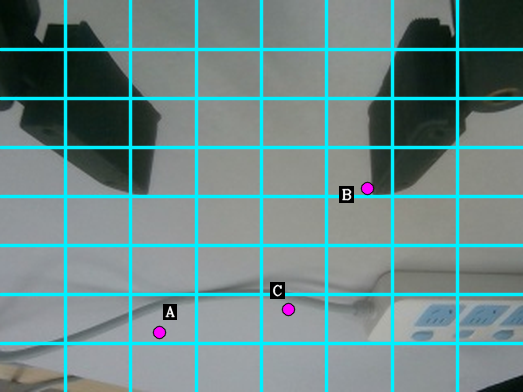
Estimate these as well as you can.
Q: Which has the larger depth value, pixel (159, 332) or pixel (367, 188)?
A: That's pixel (159, 332).
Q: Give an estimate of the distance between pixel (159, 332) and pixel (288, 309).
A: I get 0.117m.
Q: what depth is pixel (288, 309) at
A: It's 0.308m away.
